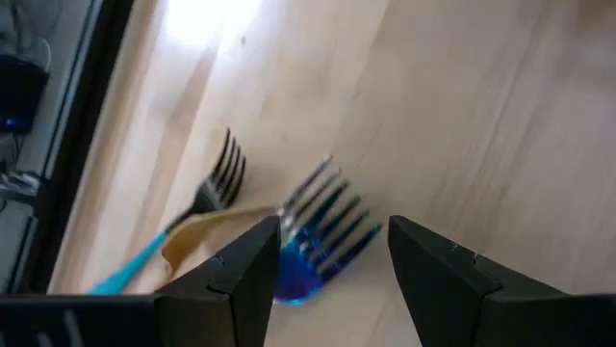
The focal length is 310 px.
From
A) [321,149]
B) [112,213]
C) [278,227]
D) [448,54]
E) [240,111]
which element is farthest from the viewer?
[112,213]

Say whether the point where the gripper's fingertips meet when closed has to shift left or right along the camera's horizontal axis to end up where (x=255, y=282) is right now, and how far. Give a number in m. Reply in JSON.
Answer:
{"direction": "left", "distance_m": 0.023}

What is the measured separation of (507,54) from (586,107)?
0.030 meters

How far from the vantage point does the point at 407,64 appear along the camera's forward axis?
126 millimetres

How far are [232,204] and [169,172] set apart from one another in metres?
0.053

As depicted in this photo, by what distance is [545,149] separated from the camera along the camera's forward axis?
10.3cm

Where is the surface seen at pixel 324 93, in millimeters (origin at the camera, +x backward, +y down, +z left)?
(-143, -38, -7)

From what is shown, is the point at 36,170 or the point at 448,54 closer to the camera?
the point at 448,54

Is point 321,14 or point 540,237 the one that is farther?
point 321,14

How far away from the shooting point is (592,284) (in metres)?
0.095

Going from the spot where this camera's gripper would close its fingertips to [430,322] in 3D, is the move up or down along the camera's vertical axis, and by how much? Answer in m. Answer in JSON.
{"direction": "down", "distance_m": 0.018}

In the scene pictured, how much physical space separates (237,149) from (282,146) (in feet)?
0.091

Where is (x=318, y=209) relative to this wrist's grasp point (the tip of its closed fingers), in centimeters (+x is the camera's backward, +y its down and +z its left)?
(-2.9, -0.4, 0.7)

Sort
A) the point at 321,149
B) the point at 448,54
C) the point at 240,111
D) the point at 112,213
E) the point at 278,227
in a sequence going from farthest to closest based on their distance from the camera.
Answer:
the point at 112,213 > the point at 240,111 > the point at 321,149 > the point at 448,54 > the point at 278,227

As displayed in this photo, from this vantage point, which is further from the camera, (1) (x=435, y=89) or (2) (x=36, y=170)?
(2) (x=36, y=170)

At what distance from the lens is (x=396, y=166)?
12.6 cm

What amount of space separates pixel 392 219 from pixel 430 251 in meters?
0.028

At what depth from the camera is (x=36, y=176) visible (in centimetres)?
21.9

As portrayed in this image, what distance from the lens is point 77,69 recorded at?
0.688 feet

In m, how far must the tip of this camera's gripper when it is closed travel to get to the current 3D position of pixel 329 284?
0.038

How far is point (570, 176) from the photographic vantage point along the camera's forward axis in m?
0.100

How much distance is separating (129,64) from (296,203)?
164 millimetres

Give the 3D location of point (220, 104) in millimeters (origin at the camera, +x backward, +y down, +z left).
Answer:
(-172, -39, 49)

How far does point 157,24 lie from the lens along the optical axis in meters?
0.203

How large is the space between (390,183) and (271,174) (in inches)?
2.27

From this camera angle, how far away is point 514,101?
0.355 feet

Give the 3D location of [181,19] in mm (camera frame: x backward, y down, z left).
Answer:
(-192, -97, 80)
